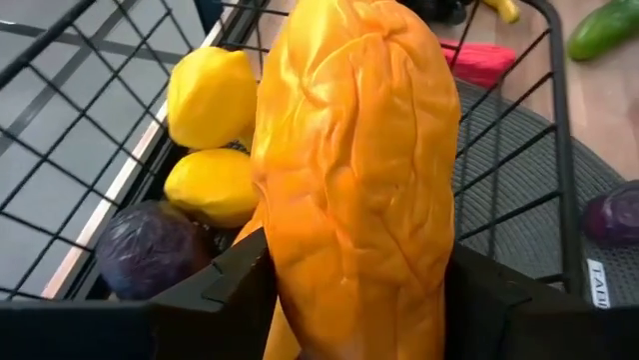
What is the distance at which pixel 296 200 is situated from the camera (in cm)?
7.4

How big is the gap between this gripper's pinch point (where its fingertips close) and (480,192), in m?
0.17

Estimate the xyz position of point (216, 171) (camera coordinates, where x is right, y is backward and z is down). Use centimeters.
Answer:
(-6.5, -19.9, -0.7)

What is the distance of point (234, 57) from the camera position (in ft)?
0.62

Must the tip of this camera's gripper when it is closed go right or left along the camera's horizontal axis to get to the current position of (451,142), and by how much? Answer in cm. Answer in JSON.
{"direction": "right", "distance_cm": 2.1}

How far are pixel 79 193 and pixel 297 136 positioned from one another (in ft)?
4.80

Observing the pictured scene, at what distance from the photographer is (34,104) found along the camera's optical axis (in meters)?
1.44

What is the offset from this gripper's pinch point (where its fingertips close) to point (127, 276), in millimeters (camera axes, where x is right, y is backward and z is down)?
(-107, -50, 27)

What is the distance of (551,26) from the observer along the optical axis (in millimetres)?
142

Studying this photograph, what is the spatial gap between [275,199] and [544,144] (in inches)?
10.48

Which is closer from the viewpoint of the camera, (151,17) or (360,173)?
(360,173)

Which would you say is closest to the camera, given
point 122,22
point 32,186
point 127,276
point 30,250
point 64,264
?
point 127,276

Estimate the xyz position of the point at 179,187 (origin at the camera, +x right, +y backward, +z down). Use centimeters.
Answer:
(-8.7, -19.7, 0.3)

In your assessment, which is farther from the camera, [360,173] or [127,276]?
[127,276]

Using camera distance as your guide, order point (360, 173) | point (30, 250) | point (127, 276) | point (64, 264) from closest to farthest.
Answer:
1. point (360, 173)
2. point (127, 276)
3. point (64, 264)
4. point (30, 250)

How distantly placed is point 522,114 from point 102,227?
33.7 cm

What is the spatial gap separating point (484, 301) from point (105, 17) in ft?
7.46

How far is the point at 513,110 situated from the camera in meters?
0.28

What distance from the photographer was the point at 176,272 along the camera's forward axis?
0.17m

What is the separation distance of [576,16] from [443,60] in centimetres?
38.0

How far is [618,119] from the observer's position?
27.1 centimetres

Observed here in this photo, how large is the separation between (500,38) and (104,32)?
2010mm

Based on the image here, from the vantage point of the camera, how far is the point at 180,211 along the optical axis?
0.19 meters

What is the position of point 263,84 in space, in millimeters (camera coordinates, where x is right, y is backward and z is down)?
(-15, -85, -26)

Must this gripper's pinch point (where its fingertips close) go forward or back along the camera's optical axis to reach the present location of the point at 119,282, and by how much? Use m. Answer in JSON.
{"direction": "forward", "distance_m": 0.051}

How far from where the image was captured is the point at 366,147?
0.223ft

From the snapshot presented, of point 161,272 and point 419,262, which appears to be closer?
point 419,262
